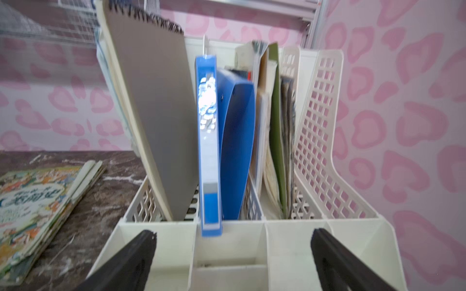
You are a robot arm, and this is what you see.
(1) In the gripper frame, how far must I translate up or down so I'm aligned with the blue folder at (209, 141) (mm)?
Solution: up by 25
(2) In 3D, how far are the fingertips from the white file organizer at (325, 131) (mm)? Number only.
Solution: 307
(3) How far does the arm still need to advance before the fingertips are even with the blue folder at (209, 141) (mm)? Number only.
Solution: 73
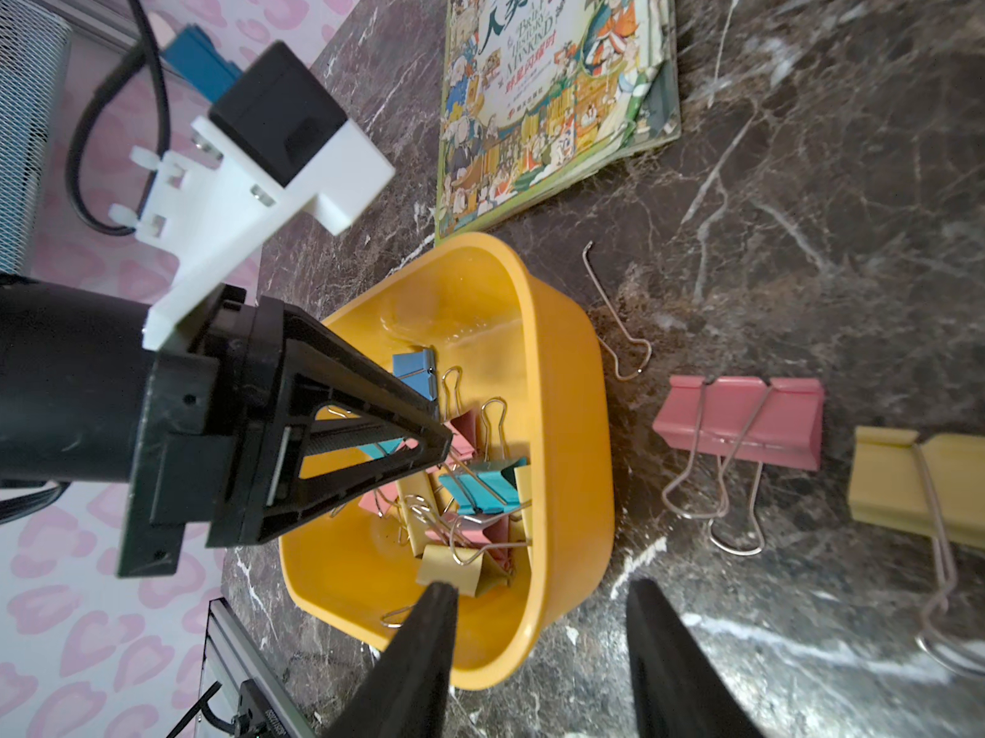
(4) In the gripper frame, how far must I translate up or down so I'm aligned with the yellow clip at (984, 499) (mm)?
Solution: up by 16
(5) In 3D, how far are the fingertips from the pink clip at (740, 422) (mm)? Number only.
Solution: 89
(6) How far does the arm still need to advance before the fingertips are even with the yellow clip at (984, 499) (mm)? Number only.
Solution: 16
